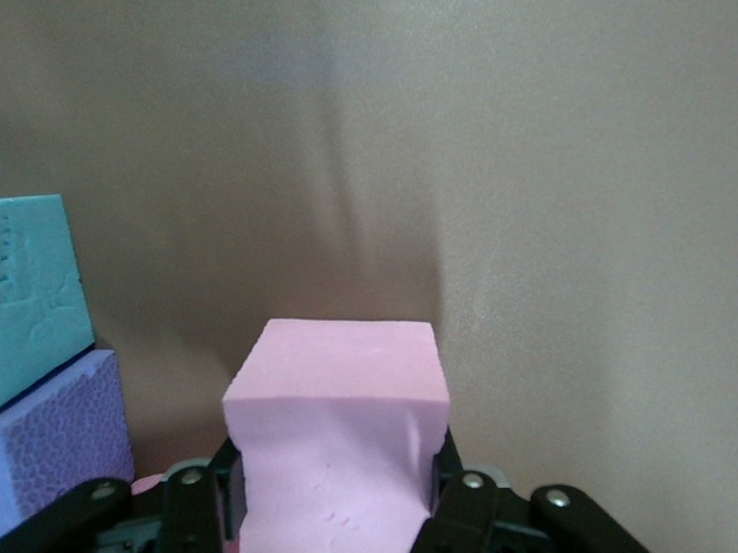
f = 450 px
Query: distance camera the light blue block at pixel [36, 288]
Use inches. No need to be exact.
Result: 6 inches
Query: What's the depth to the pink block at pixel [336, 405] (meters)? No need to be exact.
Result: 0.12 meters
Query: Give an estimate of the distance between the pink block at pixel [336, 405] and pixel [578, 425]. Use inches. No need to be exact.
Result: 5 inches
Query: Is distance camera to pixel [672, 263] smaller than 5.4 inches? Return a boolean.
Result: false
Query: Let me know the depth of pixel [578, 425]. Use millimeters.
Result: 187 millimeters
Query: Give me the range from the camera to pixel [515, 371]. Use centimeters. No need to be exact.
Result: 18 centimeters
